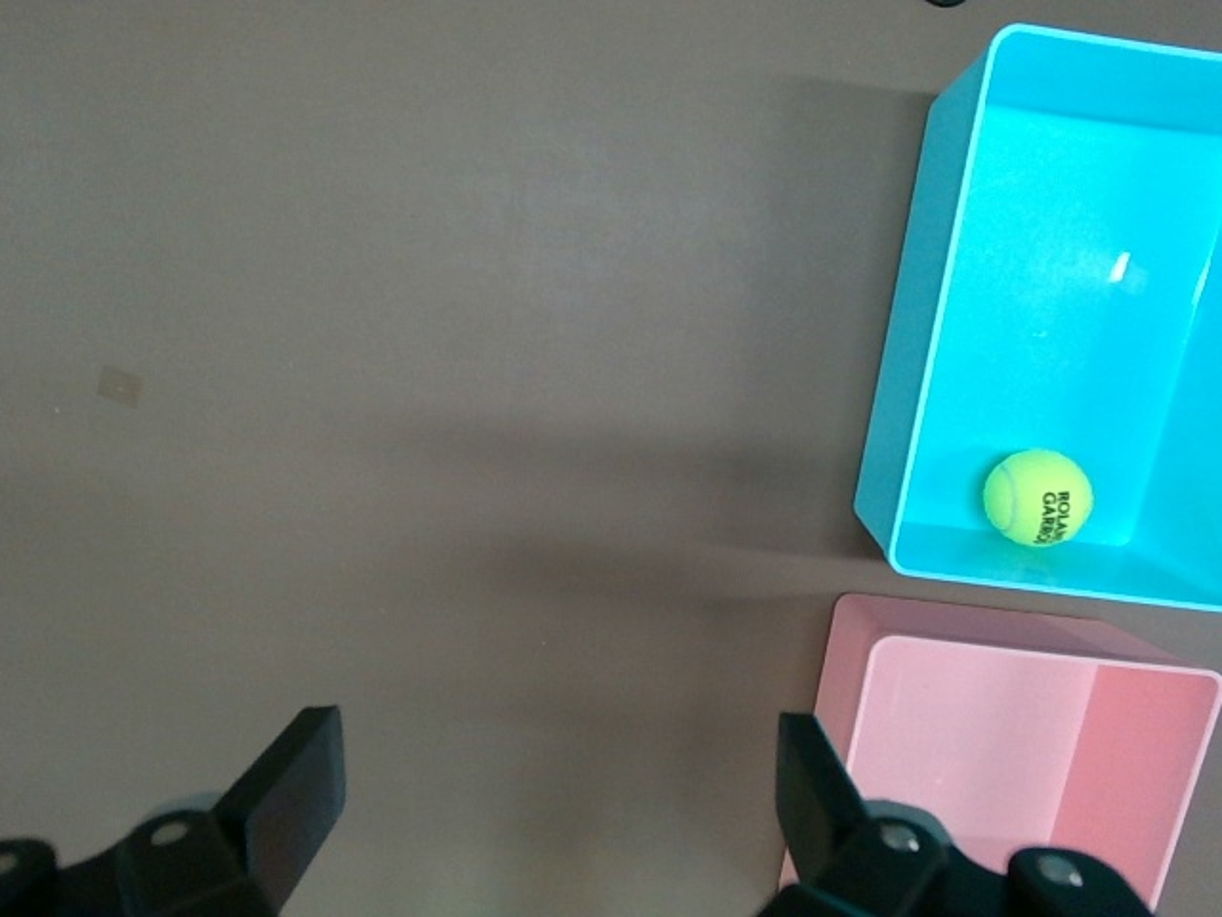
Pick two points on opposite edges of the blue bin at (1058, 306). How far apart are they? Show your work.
Real size ≈ 33.2 cm
Opposite edges: (1034, 588), (1096, 37)
Size in the image = √((1096 − 1034)² + (588 − 37)²) = 554 px
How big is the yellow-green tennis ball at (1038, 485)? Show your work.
Real size ≈ 6.7 cm
Opposite edges: (1038, 449), (1038, 545)
Size in the image = 545 − 449 = 96 px
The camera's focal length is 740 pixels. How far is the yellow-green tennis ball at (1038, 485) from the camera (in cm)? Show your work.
Depth = focal length × real size ÷ size in the image = 740 × 6.7 ÷ 96 = 51.6 cm
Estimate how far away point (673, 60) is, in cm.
49.8
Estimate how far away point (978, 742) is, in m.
0.60
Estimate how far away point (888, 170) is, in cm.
51.4
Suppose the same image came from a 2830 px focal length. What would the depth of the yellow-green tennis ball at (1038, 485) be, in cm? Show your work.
Depth = focal length × real size ÷ size in the image = 2830 × 6.7 ÷ 96 = 197.5 cm
